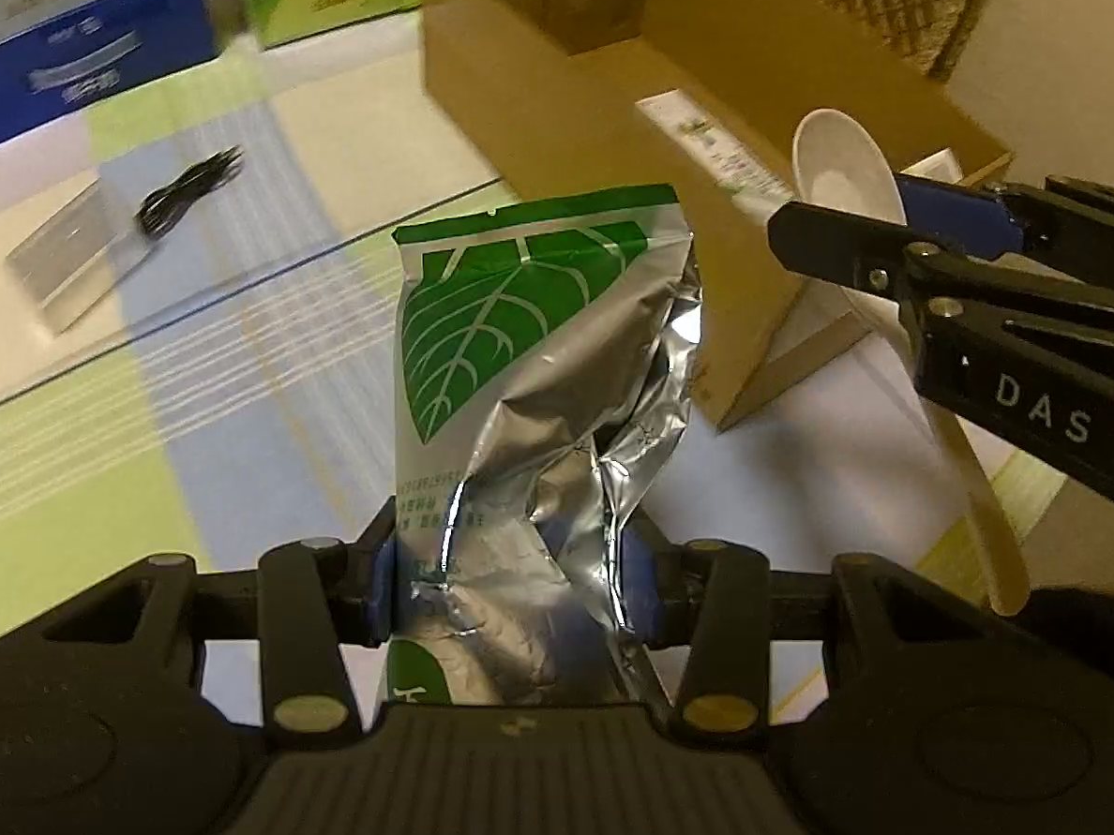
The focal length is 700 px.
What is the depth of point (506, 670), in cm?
10.7
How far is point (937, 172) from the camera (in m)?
0.327
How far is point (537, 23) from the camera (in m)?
0.505
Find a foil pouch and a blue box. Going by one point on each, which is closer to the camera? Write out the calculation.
Foil pouch: at (546, 323), depth ~ 13.5 cm
Blue box: at (149, 31), depth ~ 47.2 cm
Depths: 13.5 < 47.2
Closer to the camera: foil pouch
